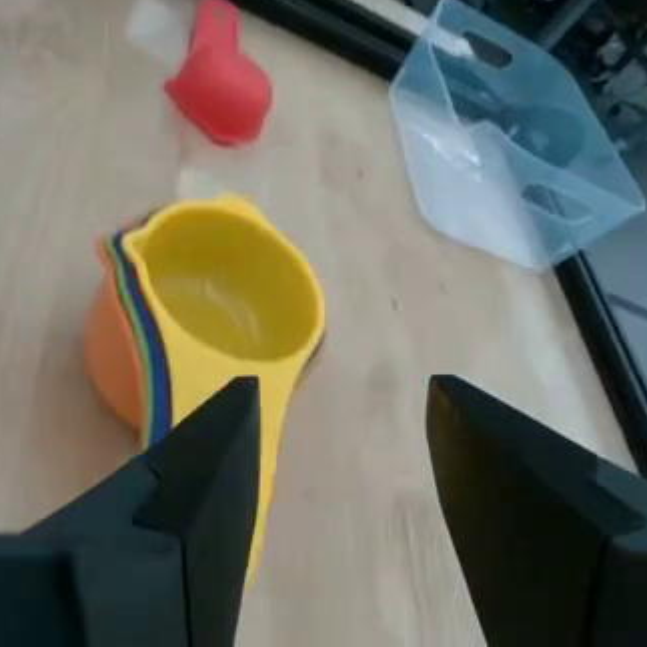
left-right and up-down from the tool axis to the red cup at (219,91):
Left: 4 centimetres and up: 3 centimetres.
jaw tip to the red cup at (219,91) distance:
29 centimetres.
